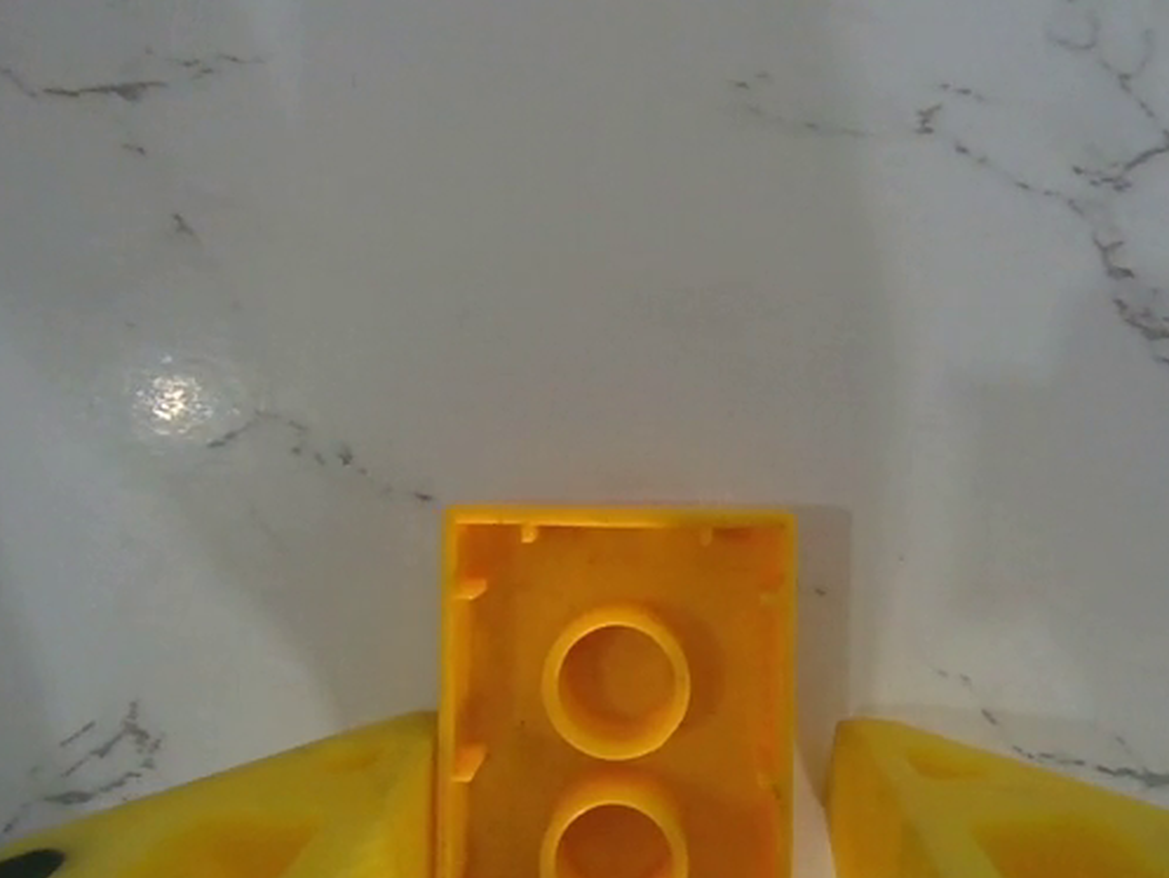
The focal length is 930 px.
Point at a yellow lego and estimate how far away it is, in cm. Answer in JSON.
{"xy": [616, 766], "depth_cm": 9.3}
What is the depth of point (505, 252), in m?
0.10
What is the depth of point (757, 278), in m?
0.10
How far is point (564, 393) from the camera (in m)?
0.10
